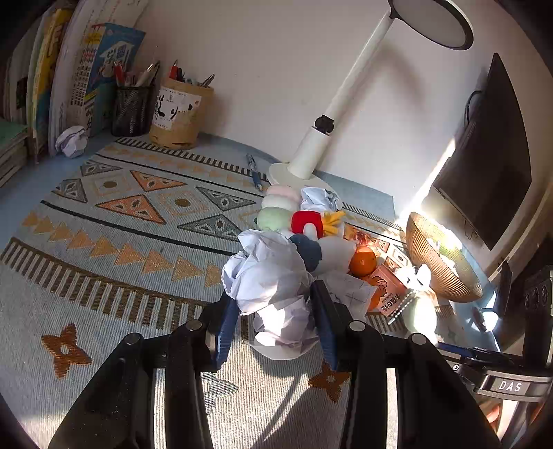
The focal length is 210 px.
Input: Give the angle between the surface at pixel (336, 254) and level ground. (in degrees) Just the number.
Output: 36
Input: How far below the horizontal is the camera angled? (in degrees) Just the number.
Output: 32
